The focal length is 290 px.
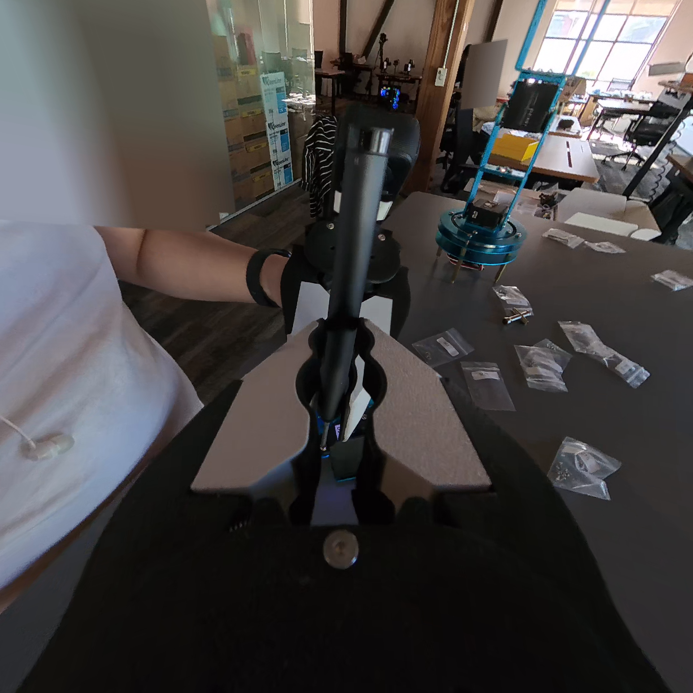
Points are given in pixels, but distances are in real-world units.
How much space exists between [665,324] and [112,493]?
0.662 m

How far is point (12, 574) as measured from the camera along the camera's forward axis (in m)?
0.188

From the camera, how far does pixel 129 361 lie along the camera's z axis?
0.831 ft

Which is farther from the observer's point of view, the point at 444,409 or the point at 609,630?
the point at 444,409

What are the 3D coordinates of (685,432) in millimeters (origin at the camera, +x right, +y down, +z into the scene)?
(334, 85, 286)

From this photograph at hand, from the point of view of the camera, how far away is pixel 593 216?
3.751 feet

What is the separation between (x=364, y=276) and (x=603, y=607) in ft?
0.371

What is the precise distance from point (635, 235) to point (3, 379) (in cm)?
170.9

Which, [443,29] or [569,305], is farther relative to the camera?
[443,29]

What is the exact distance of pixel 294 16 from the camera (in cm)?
286.9

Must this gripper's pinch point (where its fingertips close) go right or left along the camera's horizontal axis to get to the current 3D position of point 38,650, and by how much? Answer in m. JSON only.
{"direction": "left", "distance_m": 0.173}

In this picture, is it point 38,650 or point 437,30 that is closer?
point 38,650

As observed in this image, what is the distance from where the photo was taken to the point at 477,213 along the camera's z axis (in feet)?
1.297

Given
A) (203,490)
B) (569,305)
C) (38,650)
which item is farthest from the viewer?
(569,305)

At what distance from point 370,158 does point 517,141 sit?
2664 mm

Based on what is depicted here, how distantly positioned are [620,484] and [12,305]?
1.550ft

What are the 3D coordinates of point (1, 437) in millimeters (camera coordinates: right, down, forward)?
(-205, 54, 173)

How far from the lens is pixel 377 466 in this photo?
0.072 meters

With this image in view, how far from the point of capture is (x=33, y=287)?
19.5cm

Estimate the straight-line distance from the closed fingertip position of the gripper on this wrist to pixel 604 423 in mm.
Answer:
305

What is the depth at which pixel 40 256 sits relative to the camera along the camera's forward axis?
20.1 cm

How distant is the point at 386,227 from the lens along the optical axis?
22.27 inches

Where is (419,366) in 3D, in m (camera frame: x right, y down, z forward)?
(0.025, 0.007, 0.101)

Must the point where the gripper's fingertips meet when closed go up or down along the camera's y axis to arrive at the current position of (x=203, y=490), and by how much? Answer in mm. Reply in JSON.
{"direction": "down", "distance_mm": 45}

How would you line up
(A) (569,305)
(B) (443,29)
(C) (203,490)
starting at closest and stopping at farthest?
(C) (203,490)
(A) (569,305)
(B) (443,29)

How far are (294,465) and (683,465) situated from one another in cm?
37.9

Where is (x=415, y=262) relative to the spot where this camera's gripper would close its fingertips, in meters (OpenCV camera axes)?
(0.115, -0.124, 0.325)
